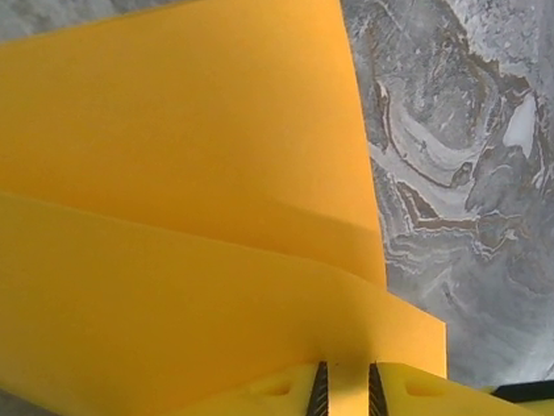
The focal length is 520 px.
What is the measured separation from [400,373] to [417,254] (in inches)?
2.01

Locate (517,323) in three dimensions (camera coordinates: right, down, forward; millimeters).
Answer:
(93, 45, 191)

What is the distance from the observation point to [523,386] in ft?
0.457

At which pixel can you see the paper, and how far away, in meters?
(163, 183), 0.074 meters

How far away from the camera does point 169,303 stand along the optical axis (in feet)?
0.244

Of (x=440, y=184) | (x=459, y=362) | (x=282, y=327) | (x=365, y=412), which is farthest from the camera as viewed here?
(x=459, y=362)

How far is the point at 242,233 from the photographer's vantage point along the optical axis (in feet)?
0.275

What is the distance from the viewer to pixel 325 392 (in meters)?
0.085

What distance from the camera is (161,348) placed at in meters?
0.076

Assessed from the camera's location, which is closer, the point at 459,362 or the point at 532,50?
the point at 532,50

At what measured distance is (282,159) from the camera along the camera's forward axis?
86 millimetres

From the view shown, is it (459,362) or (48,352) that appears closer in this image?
(48,352)

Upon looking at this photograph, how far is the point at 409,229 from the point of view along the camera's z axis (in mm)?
123

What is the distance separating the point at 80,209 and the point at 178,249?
0.044 feet

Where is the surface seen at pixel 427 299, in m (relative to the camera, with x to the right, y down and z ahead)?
(0.041, 0.025, 0.138)

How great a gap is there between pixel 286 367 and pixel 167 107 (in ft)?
0.151

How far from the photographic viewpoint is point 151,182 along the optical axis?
72 millimetres

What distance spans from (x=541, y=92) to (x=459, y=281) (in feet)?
0.209
